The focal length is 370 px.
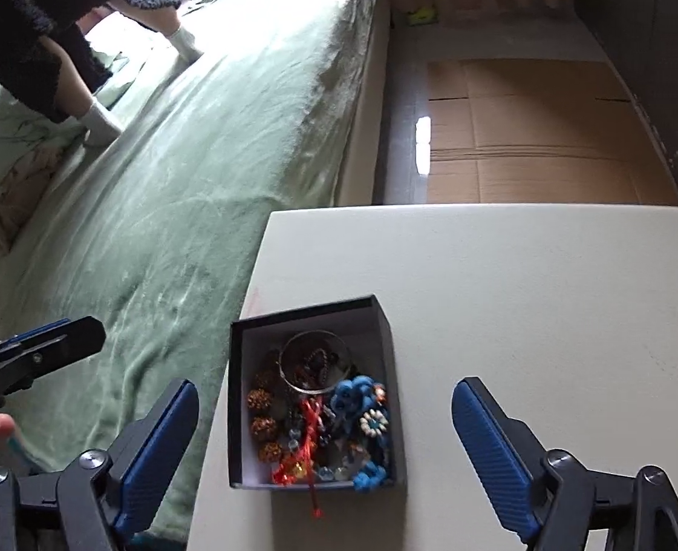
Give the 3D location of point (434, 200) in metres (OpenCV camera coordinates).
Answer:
(0.226, -0.178, 0.851)

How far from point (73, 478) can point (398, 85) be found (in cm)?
126.6

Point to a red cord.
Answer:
(316, 500)

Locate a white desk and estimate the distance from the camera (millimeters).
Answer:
(559,327), 234 millimeters

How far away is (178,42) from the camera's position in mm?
734

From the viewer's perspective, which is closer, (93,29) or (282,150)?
(282,150)

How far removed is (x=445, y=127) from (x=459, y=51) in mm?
446

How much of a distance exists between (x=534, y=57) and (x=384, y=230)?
45.72 inches

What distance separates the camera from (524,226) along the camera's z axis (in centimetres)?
27.9

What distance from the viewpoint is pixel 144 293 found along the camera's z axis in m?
0.385

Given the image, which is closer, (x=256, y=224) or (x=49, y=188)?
(x=256, y=224)

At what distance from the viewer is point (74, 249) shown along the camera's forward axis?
1.630 feet

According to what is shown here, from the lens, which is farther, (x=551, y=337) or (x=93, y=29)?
(x=93, y=29)

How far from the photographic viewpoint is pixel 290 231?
353mm

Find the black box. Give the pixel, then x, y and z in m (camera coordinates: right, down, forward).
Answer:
[386, 352], at (0.030, 0.048, 0.230)

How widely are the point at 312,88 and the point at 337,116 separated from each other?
0.281ft

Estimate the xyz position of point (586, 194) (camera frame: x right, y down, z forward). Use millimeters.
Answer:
(582, -190, 720)

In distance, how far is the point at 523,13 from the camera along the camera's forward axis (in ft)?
3.644

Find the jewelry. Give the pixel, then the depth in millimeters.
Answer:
(317,412), 225 millimeters

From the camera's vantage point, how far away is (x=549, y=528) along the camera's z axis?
52 millimetres

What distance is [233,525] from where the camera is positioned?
234mm
